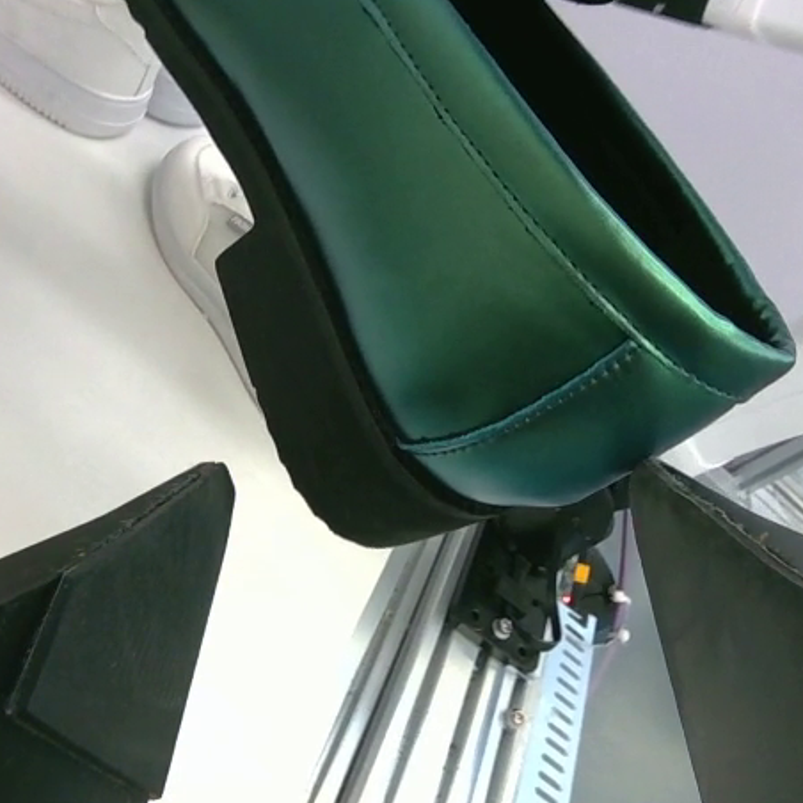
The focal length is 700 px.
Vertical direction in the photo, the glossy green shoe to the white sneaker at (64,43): up.
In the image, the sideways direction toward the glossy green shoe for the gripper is right.
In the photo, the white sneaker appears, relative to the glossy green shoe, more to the left.
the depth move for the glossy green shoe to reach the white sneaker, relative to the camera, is farther
